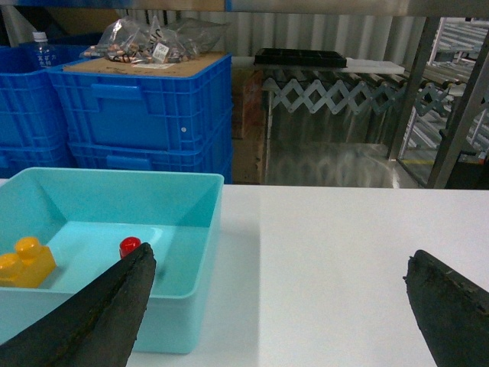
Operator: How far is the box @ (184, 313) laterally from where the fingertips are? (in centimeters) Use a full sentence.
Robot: The left/right displacement of the box @ (184, 313) relative to the tool tip is 7.1 centimeters left.
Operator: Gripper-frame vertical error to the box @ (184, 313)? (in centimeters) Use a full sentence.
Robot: The gripper's vertical error to the box @ (184, 313), expressed in its own frame, is 17.6 centimeters down.
